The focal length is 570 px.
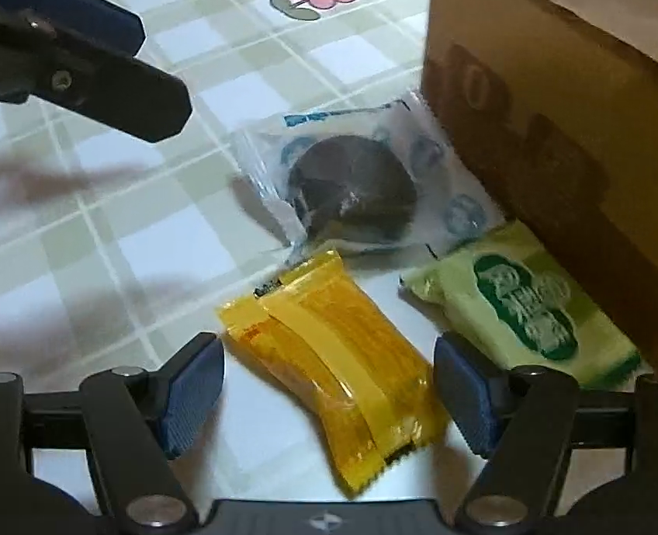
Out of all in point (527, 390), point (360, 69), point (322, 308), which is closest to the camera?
point (527, 390)

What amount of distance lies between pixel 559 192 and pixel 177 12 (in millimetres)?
239

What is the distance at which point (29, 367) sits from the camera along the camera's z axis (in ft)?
0.570

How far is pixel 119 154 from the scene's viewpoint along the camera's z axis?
0.233m

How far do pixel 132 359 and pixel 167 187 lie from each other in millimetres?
75

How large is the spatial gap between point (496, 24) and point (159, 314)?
0.145m

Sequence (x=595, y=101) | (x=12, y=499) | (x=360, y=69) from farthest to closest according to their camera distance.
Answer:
(x=360, y=69) > (x=595, y=101) > (x=12, y=499)

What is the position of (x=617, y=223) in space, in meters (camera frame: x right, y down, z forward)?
(0.086, -0.011, 0.158)

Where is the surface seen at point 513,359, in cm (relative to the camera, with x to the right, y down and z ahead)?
(5.2, 2.7, 15.8)

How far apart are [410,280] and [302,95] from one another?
11.3cm

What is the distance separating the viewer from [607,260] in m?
0.167

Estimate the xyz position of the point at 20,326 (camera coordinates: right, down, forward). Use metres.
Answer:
(-0.108, 0.023, 0.183)

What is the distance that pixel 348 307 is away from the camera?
0.177 m

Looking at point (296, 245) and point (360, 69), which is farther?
point (360, 69)

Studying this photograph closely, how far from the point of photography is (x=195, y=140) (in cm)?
23.7

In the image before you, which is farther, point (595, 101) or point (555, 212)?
point (555, 212)

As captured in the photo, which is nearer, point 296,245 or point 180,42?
point 296,245

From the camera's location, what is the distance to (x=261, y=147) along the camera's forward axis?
20.9 cm

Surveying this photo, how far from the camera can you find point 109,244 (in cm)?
20.5

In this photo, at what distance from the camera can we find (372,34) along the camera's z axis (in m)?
0.286

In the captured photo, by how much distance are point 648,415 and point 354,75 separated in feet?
0.730

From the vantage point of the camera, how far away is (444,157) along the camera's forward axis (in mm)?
207

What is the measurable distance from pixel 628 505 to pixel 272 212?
0.162 m
